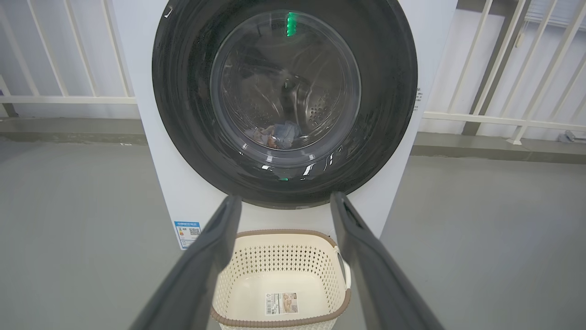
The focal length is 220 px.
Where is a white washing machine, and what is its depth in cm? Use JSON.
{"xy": [281, 84], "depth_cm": 44.6}
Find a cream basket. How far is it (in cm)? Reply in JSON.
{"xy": [285, 260], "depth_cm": 60.7}
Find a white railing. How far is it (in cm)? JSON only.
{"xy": [522, 119], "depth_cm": 135.3}
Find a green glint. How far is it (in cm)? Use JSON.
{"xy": [291, 16], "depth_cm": 37.8}
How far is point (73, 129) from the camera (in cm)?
114.2
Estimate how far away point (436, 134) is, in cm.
147.0
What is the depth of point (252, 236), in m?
0.57
